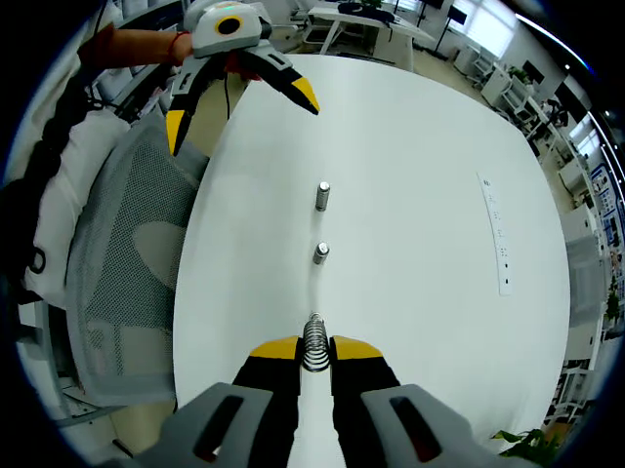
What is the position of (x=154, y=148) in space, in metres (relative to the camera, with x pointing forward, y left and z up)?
(0.235, 0.266, 0.153)

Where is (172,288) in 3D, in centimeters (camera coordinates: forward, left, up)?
(28.8, 25.1, -8.1)

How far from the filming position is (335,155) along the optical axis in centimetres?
34.0

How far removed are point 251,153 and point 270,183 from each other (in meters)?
0.081

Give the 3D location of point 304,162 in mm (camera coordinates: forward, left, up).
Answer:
(332, 21, 135)

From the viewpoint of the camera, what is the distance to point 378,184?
326 mm

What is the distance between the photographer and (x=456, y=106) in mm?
455

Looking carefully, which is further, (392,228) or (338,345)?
(392,228)

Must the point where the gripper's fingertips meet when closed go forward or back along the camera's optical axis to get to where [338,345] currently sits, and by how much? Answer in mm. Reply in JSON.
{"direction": "back", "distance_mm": 29}

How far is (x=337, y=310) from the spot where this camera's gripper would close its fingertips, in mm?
142

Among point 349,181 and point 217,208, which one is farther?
point 349,181

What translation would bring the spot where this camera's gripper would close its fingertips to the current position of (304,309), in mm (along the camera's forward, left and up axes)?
(135, 20, -28)

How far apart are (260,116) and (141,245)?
340mm

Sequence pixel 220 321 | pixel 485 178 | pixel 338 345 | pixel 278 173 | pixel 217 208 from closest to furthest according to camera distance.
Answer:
pixel 338 345 < pixel 220 321 < pixel 217 208 < pixel 278 173 < pixel 485 178

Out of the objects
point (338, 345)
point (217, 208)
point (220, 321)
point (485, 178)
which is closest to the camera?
point (338, 345)

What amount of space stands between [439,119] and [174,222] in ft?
2.189

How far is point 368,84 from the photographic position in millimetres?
433

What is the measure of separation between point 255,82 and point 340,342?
23.83 inches

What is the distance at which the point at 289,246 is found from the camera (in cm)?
28.6

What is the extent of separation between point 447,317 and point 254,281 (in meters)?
0.300

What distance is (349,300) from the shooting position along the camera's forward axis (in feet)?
0.876

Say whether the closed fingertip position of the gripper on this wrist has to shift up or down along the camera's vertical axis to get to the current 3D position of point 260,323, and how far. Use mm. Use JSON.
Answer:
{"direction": "down", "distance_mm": 47}

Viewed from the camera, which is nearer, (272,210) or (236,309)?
(236,309)

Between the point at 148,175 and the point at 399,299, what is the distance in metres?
0.439

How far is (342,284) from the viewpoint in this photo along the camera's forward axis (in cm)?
27.4

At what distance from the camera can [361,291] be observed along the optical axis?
0.892ft

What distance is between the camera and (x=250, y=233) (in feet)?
0.947
